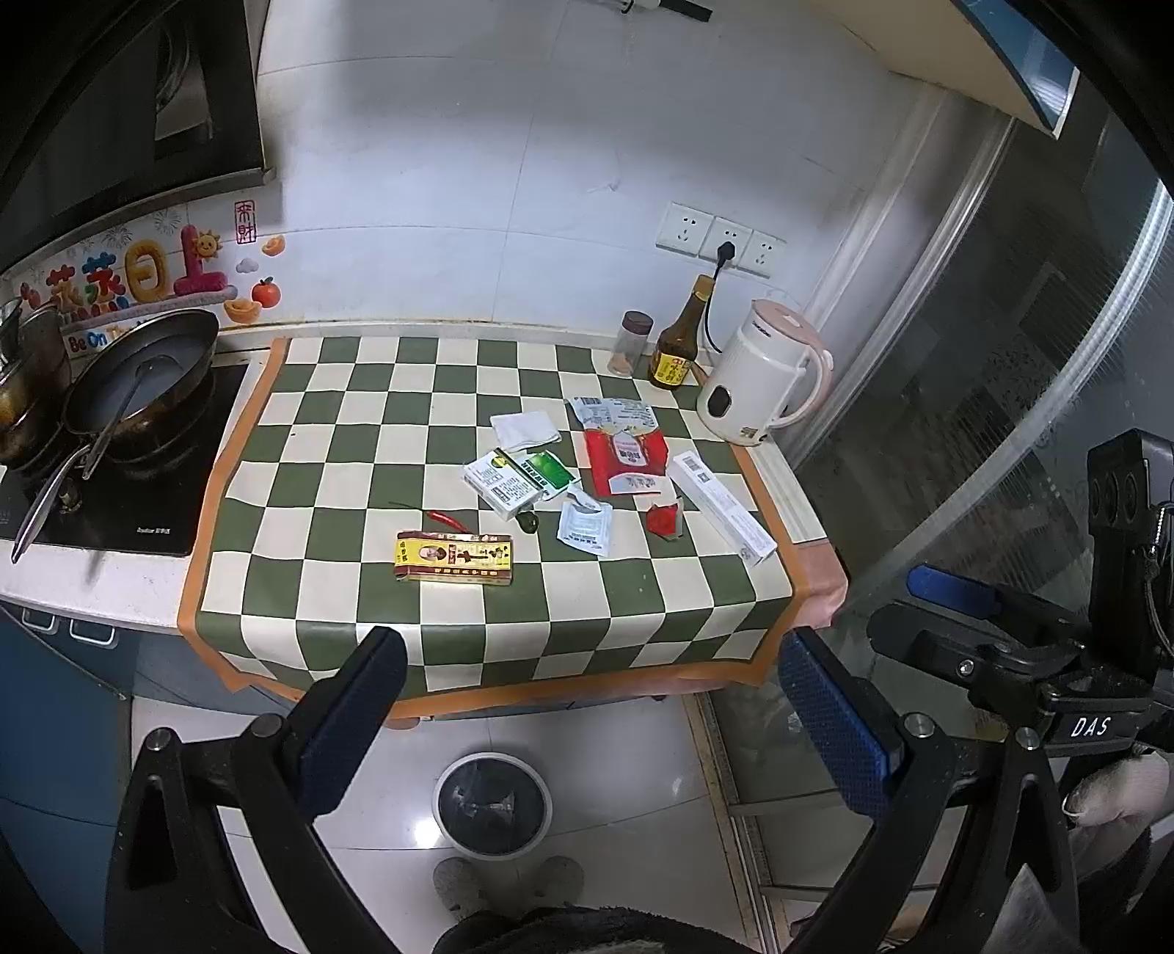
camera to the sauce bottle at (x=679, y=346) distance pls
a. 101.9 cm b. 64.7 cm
b.

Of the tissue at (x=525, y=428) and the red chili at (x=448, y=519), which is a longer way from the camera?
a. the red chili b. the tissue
b.

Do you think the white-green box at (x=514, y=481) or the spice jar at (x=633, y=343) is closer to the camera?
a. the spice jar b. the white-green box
b.

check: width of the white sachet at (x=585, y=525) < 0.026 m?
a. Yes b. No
b.

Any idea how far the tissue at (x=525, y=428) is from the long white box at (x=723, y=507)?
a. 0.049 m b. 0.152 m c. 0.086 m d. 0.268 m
d.

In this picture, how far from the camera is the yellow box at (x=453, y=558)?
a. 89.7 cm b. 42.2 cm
b.

